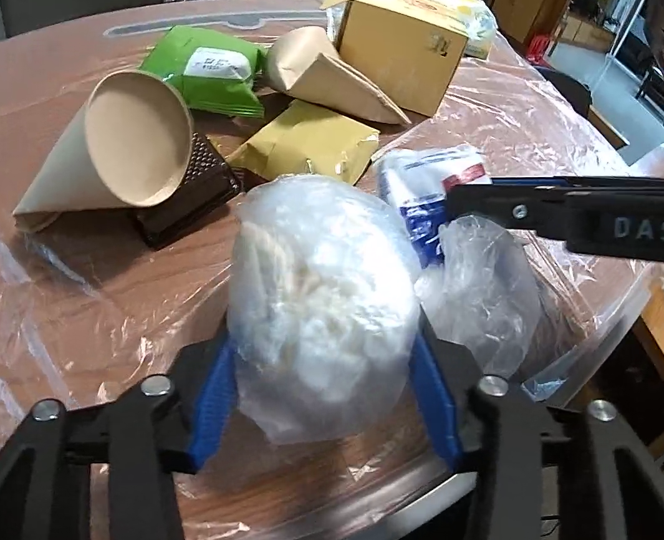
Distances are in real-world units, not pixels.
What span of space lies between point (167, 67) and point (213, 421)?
200 millimetres

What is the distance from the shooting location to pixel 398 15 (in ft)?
0.678

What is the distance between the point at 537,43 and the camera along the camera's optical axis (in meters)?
2.757

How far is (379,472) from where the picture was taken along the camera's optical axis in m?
0.133

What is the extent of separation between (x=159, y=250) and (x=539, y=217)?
159 millimetres

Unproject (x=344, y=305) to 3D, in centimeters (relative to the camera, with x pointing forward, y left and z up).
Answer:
(9.4, -0.3, -0.9)

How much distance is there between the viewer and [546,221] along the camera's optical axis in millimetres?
122

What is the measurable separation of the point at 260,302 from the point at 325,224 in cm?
2.8

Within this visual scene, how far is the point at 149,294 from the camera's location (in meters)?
0.150

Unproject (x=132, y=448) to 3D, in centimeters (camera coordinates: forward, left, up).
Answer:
(5.9, 3.6, -3.4)

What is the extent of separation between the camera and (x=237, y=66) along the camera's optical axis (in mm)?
192

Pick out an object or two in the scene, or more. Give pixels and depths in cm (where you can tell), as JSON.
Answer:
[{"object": "clear plastic bag", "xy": [319, 295]}, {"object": "tissue pack", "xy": [425, 184], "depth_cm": 16.9}]

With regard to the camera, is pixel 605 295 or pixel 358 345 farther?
pixel 605 295

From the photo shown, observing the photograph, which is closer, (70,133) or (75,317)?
(70,133)

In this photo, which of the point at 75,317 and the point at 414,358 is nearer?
the point at 414,358

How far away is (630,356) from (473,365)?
874mm

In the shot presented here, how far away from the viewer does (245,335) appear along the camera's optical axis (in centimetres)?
9.6

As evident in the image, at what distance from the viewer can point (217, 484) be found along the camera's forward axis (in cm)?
11.8
